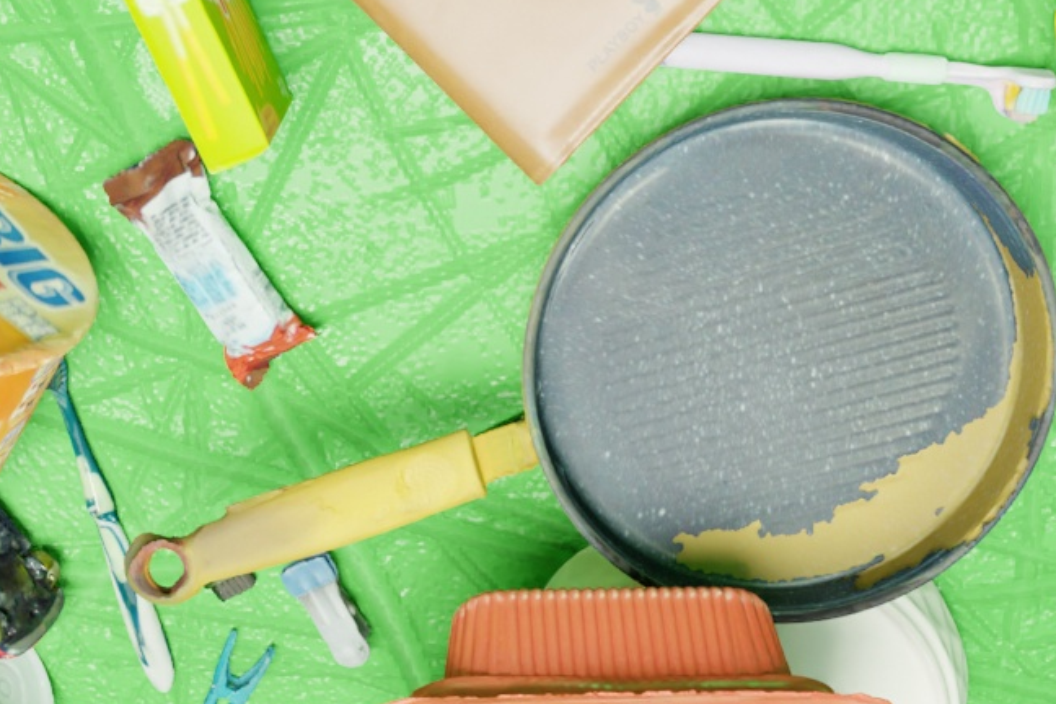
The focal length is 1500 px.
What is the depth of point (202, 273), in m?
0.595
